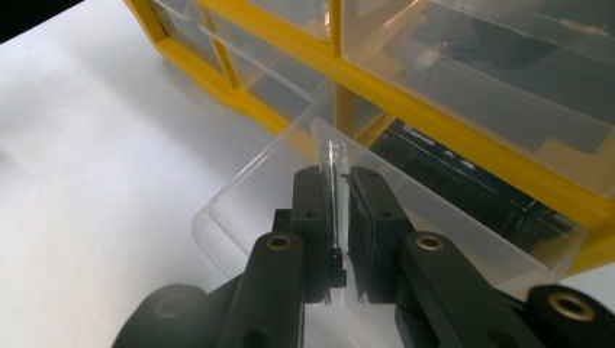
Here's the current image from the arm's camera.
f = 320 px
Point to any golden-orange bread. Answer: no golden-orange bread in view
Looking at this photo, what's the depth of the drawer at pixel 250,189 in cm? Digits only. Answer: 14.4
